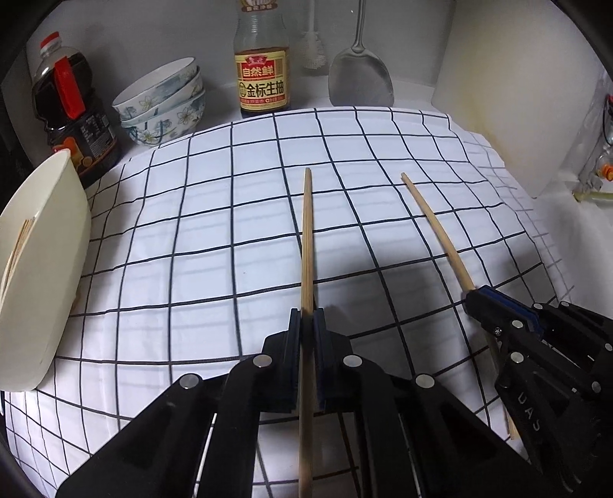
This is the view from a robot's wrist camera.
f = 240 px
* **larger camera distance the spatula seen at (360,82) or the checked cloth seen at (215,245):** The spatula.
* **camera-to-point (175,387) distance:** 0.06 meters.
* **nearer the camera, point (270,212) or point (463,372):** Point (463,372).
* **farther of point (274,321) and point (471,189):** Point (471,189).
* **nearer to lens (point (404,117) / point (272,375)):** Point (272,375).
